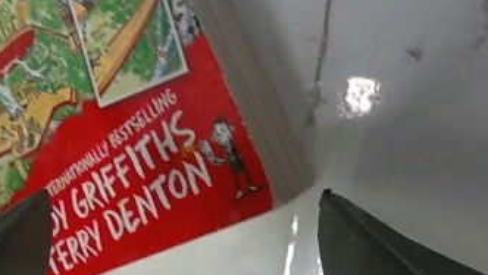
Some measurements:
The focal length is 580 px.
Input: Operator question: is the book near x=103, y=84 to the gripper's left in this view? (Y/N)
Output: Y
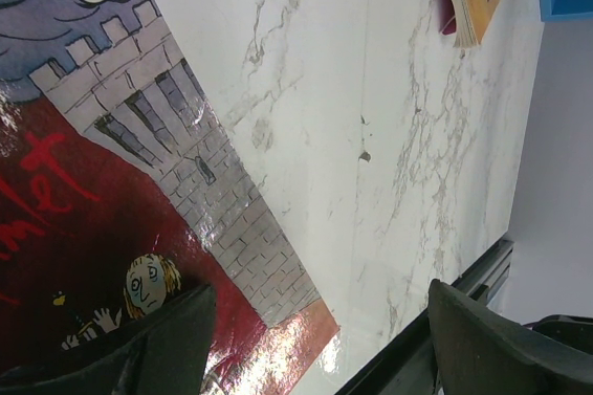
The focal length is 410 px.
Input: Operator question: is the book near x=468, y=21 to the gripper's left in this view? (Y/N)
Output: N
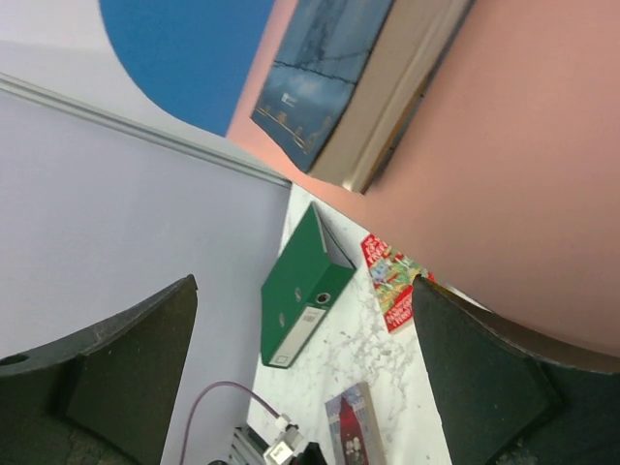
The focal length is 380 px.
Input: Operator question: is the dark blue-grey book near x=330, y=38 to the gripper's left in this view? (Y/N)
Output: N
